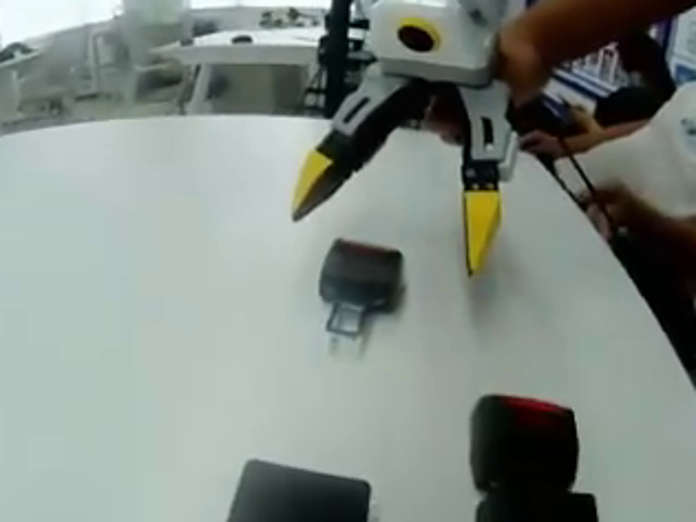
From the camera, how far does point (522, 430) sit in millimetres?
190

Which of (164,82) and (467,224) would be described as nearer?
(467,224)

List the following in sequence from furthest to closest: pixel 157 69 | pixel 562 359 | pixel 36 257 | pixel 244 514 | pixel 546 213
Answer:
pixel 157 69, pixel 546 213, pixel 36 257, pixel 562 359, pixel 244 514

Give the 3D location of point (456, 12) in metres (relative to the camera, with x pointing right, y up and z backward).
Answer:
(0.070, 0.155, -0.254)

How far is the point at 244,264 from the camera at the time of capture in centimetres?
33.2

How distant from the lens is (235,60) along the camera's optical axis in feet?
6.149

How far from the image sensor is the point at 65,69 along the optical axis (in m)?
3.559

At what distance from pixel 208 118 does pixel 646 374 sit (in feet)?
2.140

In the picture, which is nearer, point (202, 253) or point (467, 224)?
point (467, 224)

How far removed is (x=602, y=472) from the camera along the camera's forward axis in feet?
0.681

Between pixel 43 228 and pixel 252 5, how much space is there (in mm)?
4319

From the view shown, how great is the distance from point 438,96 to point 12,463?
1.159 ft

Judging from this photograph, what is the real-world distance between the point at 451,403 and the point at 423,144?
460mm

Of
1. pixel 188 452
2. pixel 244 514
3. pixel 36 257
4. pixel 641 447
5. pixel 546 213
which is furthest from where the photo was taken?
pixel 546 213

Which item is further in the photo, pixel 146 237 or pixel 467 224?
pixel 146 237

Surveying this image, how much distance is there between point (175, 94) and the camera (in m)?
2.402

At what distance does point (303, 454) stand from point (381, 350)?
8.6 cm

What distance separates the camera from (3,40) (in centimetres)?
349.1

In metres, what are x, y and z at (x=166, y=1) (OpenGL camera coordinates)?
(-1.550, 2.588, -3.750)

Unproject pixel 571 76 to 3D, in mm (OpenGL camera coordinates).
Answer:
(1220, 1055, -2213)

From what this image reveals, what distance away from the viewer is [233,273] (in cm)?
32.1

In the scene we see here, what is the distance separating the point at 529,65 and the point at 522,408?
24.1cm

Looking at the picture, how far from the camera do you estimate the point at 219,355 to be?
0.252 metres
